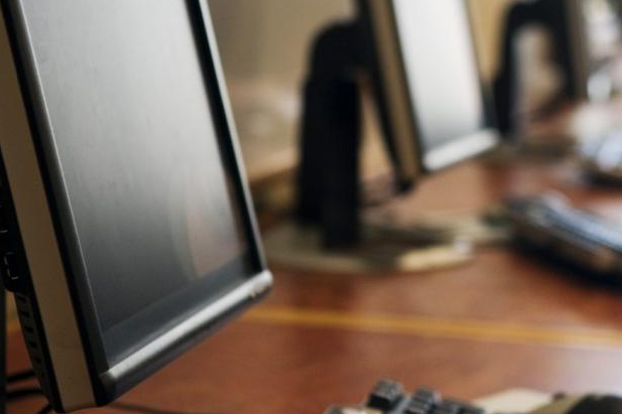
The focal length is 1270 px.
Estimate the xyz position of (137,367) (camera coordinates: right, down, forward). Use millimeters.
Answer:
(-115, 107, 861)

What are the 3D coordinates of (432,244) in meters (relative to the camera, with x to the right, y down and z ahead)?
(0.17, 0.05, 1.81)

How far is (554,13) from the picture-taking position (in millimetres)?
2497

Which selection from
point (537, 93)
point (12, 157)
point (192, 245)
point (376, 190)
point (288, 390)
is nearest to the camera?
point (12, 157)

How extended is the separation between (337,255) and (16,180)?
0.98 metres

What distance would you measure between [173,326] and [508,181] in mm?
1470

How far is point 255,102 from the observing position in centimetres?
194

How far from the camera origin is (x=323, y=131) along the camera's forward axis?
1712mm

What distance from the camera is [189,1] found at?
1081 millimetres

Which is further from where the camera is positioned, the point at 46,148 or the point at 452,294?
the point at 452,294

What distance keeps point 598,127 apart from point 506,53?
0.60 metres

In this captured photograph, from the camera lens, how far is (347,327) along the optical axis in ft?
4.74

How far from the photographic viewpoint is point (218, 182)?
1090 mm

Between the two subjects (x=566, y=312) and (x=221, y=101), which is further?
(x=566, y=312)

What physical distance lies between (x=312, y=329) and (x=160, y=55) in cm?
50

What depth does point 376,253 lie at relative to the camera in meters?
1.77

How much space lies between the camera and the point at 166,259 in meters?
0.96

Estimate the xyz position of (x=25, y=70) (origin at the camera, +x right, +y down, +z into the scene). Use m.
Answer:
(-0.17, -0.08, 0.77)

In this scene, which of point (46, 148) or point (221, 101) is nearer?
point (46, 148)

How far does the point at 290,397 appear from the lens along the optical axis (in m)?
1.22

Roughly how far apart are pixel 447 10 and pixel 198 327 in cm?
103

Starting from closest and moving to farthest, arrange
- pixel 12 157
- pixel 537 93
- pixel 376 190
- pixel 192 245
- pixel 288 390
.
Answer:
pixel 12 157
pixel 192 245
pixel 288 390
pixel 376 190
pixel 537 93

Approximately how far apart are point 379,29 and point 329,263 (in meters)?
0.32
